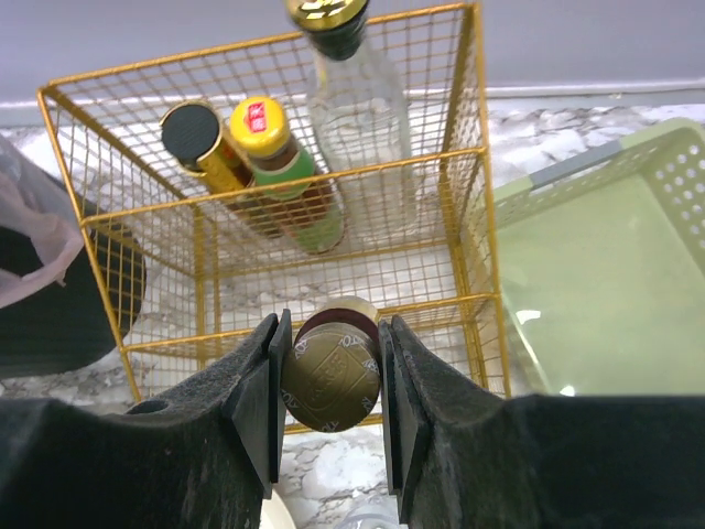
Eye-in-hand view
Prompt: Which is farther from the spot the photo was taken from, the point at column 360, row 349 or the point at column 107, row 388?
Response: The point at column 107, row 388

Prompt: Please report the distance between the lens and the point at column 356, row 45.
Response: 19 centimeters

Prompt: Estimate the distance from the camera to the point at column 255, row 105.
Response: 24 centimeters

